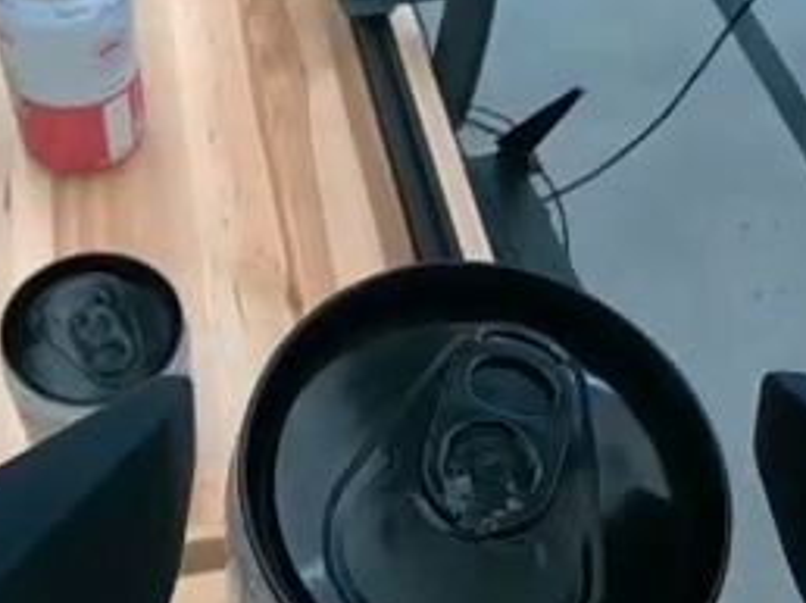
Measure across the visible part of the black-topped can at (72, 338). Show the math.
Physical size ≈ 5.4 cm
Edge pixels: (5, 370), (172, 292)
Size in the image = sqrt((172 - 5)^2 + (370 - 292)^2) = 184 px
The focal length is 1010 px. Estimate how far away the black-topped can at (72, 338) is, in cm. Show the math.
Depth = focal length * physical size / size in the image = 1010 * 5.4 / 184 = 29.6 cm
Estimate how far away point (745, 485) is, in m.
1.415
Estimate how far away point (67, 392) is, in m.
0.296
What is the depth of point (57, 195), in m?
0.523
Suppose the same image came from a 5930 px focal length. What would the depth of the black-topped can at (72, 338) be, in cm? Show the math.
Depth = focal length * physical size / size in the image = 5930 * 5.4 / 184 = 174.0 cm
